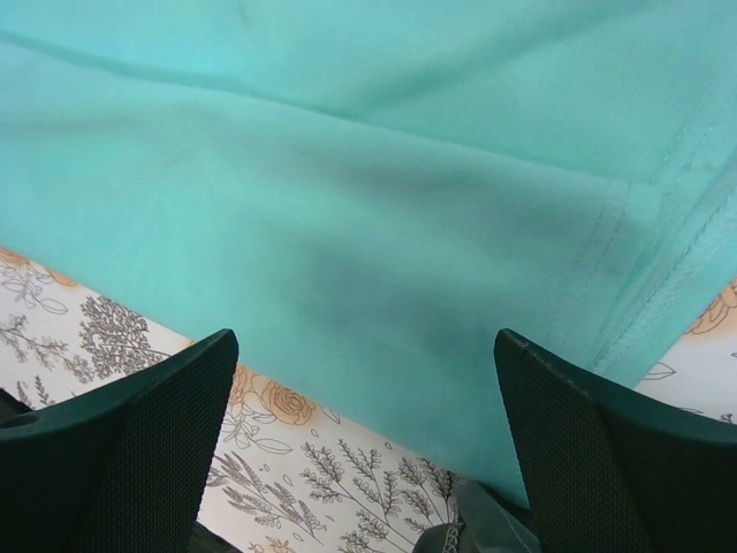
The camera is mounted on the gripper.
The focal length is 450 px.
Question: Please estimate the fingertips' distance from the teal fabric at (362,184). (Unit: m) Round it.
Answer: Distance is 0.06 m.

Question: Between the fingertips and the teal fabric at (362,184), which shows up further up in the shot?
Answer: The teal fabric at (362,184) is further up in the shot.

